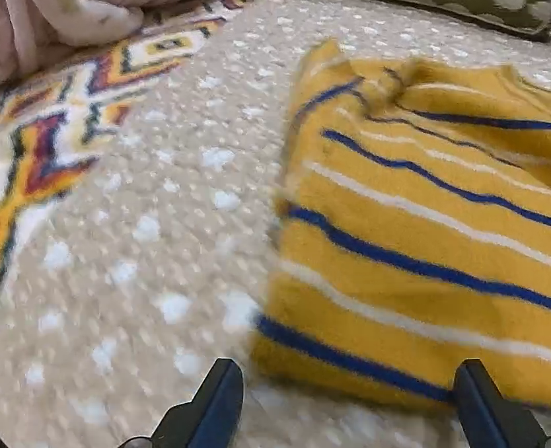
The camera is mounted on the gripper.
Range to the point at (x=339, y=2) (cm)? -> Somewhere near 47.2 centimeters.
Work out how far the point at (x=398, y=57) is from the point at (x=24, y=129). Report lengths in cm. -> I'd say 31.7 centimeters.
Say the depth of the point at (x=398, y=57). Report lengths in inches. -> 13.5 inches.
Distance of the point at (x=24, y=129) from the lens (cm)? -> Around 25.0 centimeters.
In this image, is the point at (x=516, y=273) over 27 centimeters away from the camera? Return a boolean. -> false
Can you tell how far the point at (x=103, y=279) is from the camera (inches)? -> 6.3 inches, roughly.
